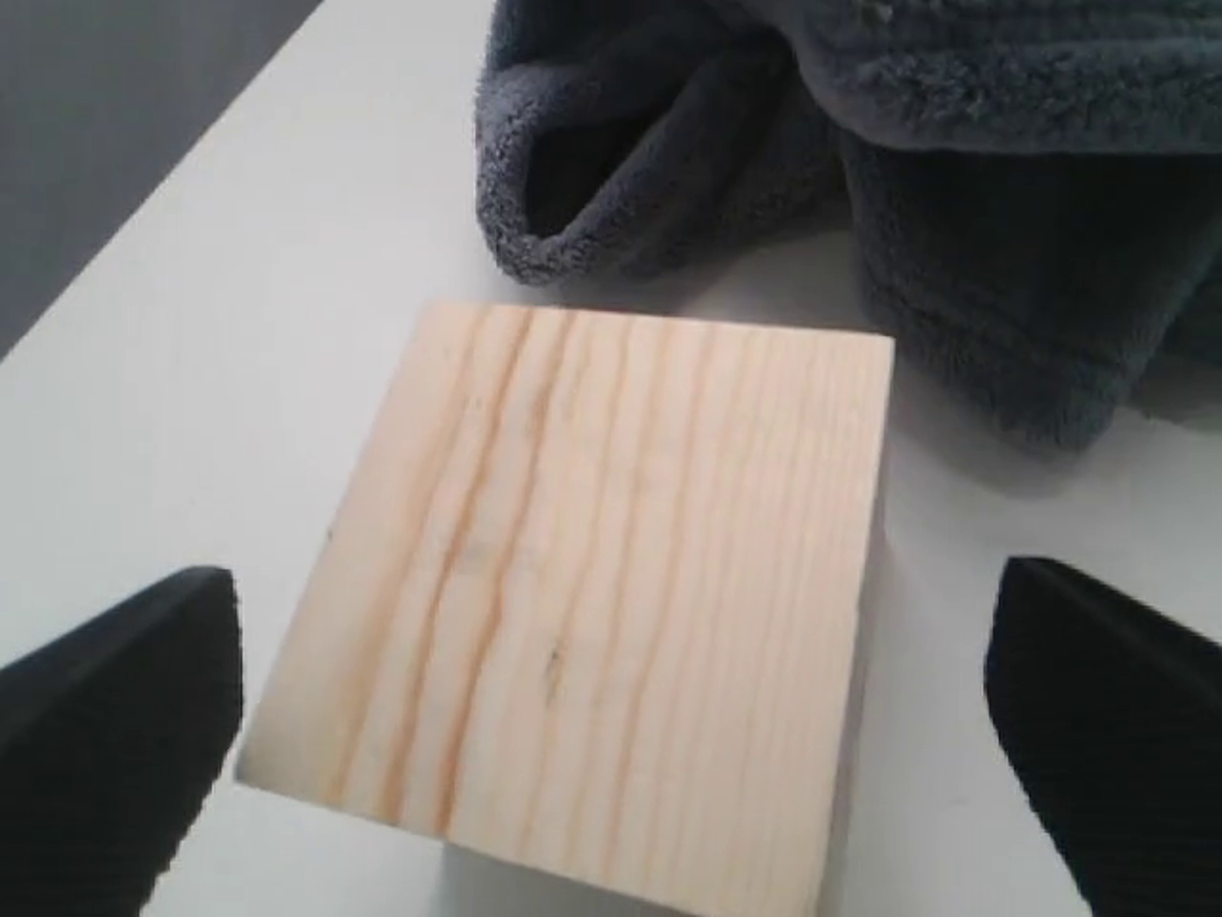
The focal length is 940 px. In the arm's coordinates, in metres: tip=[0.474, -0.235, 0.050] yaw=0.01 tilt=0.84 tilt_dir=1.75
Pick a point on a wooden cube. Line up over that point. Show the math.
Wooden cube: pixel (611, 575)
Spot straight below the gripper: (623, 669)
Error right in the picture ≈ -0.002 m
Error up in the picture ≈ 0.013 m
Picture right, in the arm's axes = (cos(yaw), sin(yaw)) = (cos(0.01), sin(0.01)) = (1.000, 0.010)
Picture up, in the arm's axes = (-sin(yaw), cos(yaw)) = (-0.010, 1.000)
Move = error right × picture right + error up × picture up = -0.002 × (1.000, 0.010) + 0.013 × (-0.010, 1.000) = (-0.002, 0.013) m
Goal = tip + move = (0.474, -0.235) + (-0.002, 0.013) = (0.472, -0.222) m
Length of the move = √((-0.002)² + 0.013²) = 0.013 m
Lined up to begin with (within 0.02 m)? 0.013 < 0.02, so yes
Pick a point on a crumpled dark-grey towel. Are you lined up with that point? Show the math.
Crumpled dark-grey towel: pixel (896, 174)
Spot straight below the gripper: (623, 669)
Error right in the picture ≈ 0.051 m
Error up in the picture ≈ 0.108 m
Picture right, in the arm's axes = (cos(yaw), sin(yaw)) = (cos(0.01), sin(0.01)) = (1.000, 0.010)
Picture up, in the arm's axes = (-sin(yaw), cos(yaw)) = (-0.010, 1.000)
Move = error right × picture right + error up × picture up = 0.051 × (1.000, 0.010) + 0.108 × (-0.010, 1.000) = (0.050, 0.109) m
Goal = tip + move = (0.474, -0.235) + (0.050, 0.109) = (0.524, -0.126) m
Length of the move = √(0.050² + 0.109²) = 0.120 m
Lined up (within 0.02 m)? 0.120 ≥ 0.02, so no
